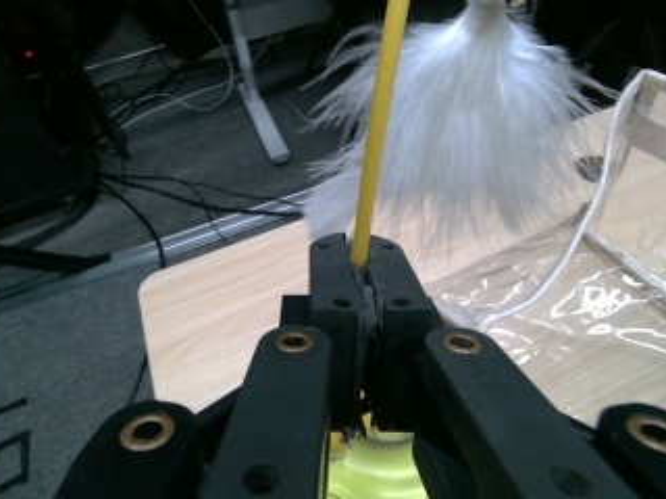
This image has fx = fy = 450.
From this vantage point, how far off is the spot at [123, 358]? Round it. Tell me briefly.

It's roughly 113 cm from the lens.

Identify whichever of the spot at [200, 287] and the spot at [90, 46] lies farther from the camera. Tell me briefly.

The spot at [90, 46] is more distant.

Range to the spot at [513, 337]? Round it. Tell me briefly.

Roughly 43 cm.

camera to the spot at [19, 414] distance pls
Round it. Tell me briefly.

The camera is 106 cm from the spot at [19, 414].

How far away does the spot at [496, 275] sit from the point where this was shot? Round it. Tell me briefly.

47 cm from the camera.

